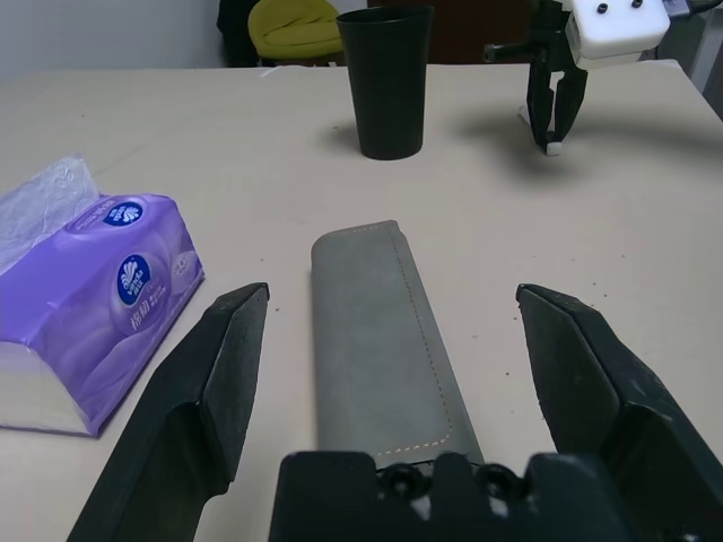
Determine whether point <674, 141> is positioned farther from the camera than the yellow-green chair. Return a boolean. False
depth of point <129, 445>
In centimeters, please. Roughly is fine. 7
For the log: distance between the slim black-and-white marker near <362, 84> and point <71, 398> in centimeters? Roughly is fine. Not in this picture.
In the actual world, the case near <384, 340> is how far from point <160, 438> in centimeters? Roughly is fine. 15
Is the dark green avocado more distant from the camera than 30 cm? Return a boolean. No dark green avocado visible.
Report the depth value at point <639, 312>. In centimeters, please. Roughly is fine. 24
